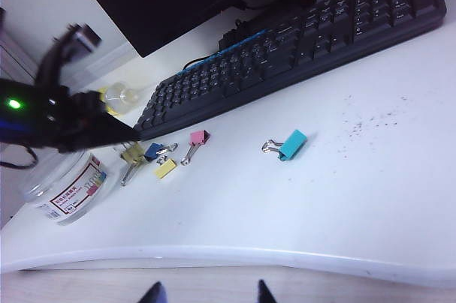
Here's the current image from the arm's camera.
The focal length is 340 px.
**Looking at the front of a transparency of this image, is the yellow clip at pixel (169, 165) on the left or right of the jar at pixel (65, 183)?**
right

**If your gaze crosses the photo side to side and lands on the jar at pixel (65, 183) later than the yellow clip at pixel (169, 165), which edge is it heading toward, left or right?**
left

